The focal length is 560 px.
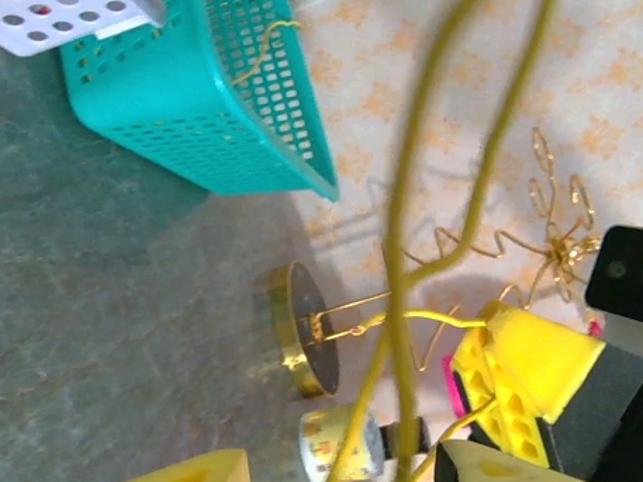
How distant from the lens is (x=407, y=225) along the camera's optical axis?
733mm

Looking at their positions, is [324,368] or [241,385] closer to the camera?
[241,385]

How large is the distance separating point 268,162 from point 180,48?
0.129 metres

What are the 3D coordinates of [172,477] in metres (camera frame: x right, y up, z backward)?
(-0.021, -0.034, -0.079)

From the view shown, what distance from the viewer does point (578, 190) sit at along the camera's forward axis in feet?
2.215

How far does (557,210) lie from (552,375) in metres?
0.560

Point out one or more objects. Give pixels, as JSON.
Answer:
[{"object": "yellow cable", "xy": [396, 231]}]

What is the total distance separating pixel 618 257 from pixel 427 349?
1.526ft

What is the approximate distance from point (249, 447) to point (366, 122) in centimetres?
48.8

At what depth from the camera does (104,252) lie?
0.321 m

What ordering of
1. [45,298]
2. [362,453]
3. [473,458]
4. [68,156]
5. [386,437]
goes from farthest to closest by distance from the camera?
1. [386,437]
2. [362,453]
3. [68,156]
4. [45,298]
5. [473,458]

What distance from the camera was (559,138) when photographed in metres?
0.697

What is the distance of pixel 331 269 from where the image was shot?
0.754 meters

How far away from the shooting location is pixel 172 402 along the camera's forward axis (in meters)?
0.337

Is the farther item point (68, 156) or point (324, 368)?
point (324, 368)

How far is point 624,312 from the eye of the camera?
24.0 centimetres

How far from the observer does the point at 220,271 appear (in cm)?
46.6

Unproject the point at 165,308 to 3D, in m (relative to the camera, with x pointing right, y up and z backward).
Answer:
(-0.102, -0.044, -0.364)
